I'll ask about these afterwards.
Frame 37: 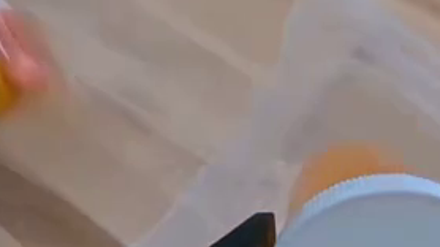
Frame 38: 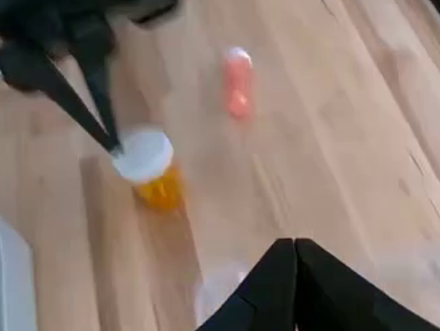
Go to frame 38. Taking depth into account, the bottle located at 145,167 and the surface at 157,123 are 11.4 cm apart.
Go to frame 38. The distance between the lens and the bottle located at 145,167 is 32.7 cm.
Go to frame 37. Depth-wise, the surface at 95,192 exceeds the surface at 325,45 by 4.7 cm.
